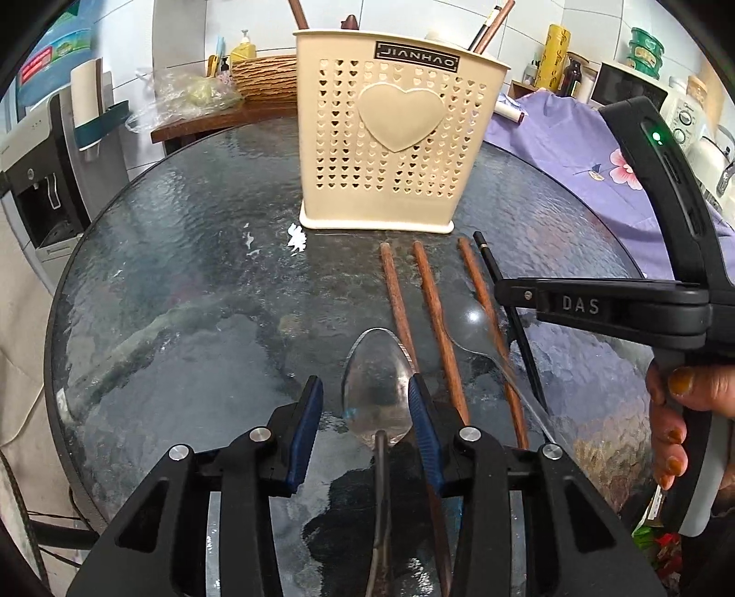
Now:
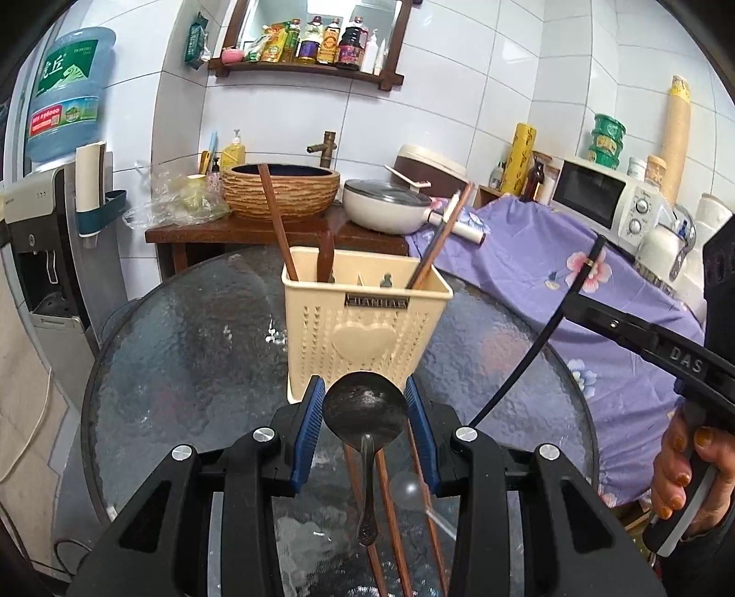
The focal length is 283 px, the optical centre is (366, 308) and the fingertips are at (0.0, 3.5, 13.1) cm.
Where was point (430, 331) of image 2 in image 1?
[486, 117]
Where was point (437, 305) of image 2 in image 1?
[495, 75]
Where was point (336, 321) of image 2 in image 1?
[364, 79]
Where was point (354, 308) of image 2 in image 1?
[388, 62]
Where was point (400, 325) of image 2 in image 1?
[449, 95]
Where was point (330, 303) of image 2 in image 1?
[356, 54]
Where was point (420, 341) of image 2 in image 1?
[475, 129]
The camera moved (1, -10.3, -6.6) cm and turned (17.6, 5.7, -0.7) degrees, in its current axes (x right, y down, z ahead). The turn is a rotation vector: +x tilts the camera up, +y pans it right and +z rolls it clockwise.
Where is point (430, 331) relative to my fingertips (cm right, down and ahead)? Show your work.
Same point in image 1: (486, 117)
Lens distortion: too large to triangulate
Estimated depth: about 25.4 cm
Right of the camera = (x - centre x) * depth / focal length = (430 - 366) * 25.4 / 283 = 5.7 cm
Down from the camera = (y - centre y) * depth / focal length = (331 - 308) * 25.4 / 283 = 2.1 cm
From the fingertips = (right, down, depth) - fingertips = (5.7, 2.1, 25.4) - (0.0, 3.5, 13.1) = (5.7, -1.4, 12.3) cm
Would closing now pinch that exact spot? no
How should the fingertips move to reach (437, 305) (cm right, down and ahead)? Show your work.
Same point in image 1: (495, 75)
Lens distortion: too large to triangulate
Estimated depth: about 23.6 cm
Right of the camera = (x - centre x) * depth / focal length = (437 - 366) * 23.6 / 283 = 5.9 cm
Down from the camera = (y - centre y) * depth / focal length = (305 - 308) * 23.6 / 283 = -0.3 cm
From the fingertips = (right, down, depth) - fingertips = (5.9, -0.3, 23.6) - (0.0, 3.5, 13.1) = (5.9, -3.8, 10.5) cm
Would closing now pinch that exact spot? no
